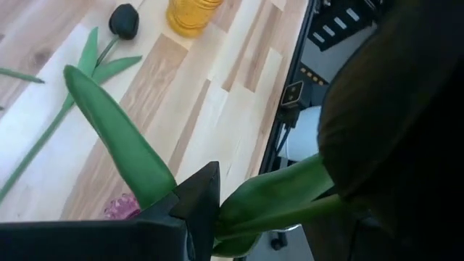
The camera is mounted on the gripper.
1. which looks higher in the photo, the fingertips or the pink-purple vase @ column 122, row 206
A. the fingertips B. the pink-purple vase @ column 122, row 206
A. the fingertips
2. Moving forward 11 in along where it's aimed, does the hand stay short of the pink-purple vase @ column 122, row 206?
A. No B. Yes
A. No
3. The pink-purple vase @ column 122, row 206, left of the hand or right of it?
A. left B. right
A. left
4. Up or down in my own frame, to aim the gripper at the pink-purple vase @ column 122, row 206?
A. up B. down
B. down
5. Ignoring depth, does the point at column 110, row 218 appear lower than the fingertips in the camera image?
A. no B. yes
B. yes
